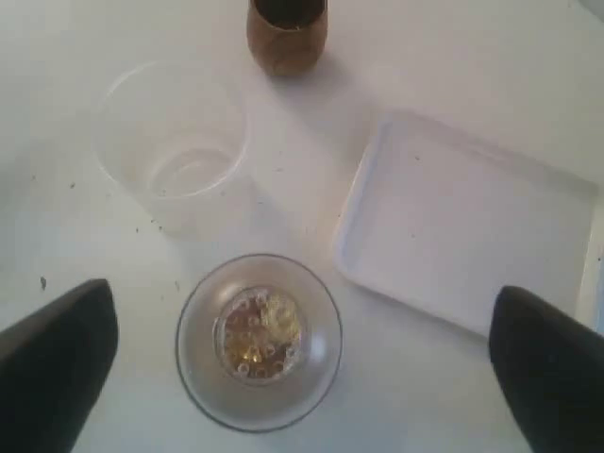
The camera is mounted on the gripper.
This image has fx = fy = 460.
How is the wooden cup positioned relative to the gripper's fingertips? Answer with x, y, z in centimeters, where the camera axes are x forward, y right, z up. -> (27.9, -1.4, 18.5)
